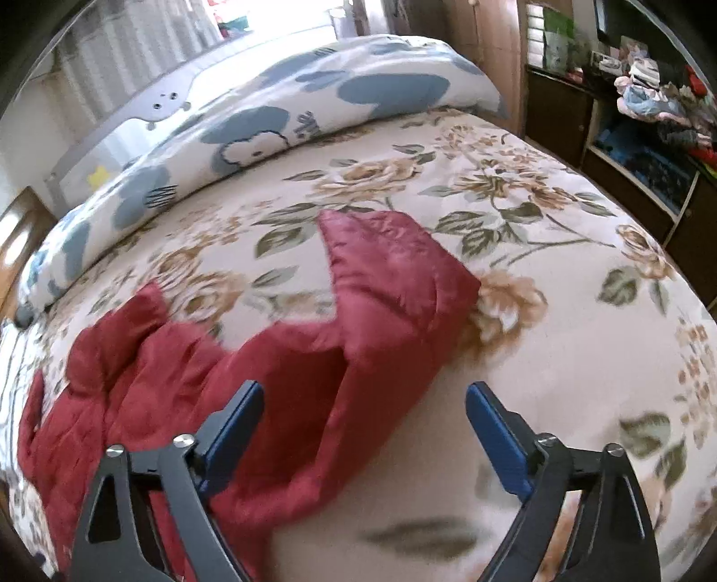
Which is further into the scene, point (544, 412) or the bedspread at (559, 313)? the bedspread at (559, 313)
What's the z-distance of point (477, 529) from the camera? 129mm
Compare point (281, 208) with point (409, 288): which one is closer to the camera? point (409, 288)
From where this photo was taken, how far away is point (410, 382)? 163mm
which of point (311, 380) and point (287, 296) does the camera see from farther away point (287, 296)
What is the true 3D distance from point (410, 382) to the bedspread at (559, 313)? 165mm
